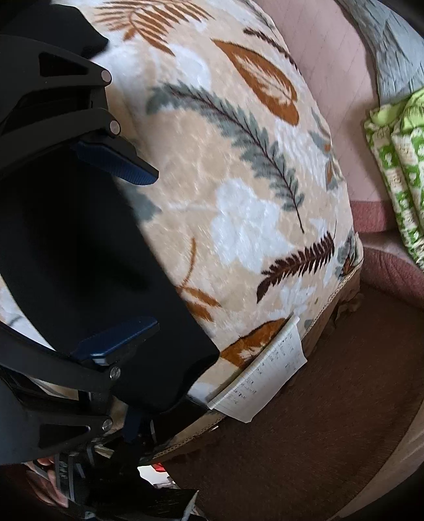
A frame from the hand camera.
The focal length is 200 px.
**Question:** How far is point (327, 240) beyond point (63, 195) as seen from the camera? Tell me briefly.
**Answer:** Just about 20.8 centimetres.

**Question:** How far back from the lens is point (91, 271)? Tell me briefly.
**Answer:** It's about 12.5 centimetres away.

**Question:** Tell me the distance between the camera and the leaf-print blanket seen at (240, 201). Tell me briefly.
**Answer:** It's roughly 19.7 centimetres from the lens.

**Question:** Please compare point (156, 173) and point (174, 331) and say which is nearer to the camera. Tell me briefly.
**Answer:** Point (156, 173) is closer.

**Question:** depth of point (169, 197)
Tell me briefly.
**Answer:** 16.1 centimetres or so.

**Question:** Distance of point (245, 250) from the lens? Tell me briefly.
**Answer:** Somewhere near 21.1 centimetres.

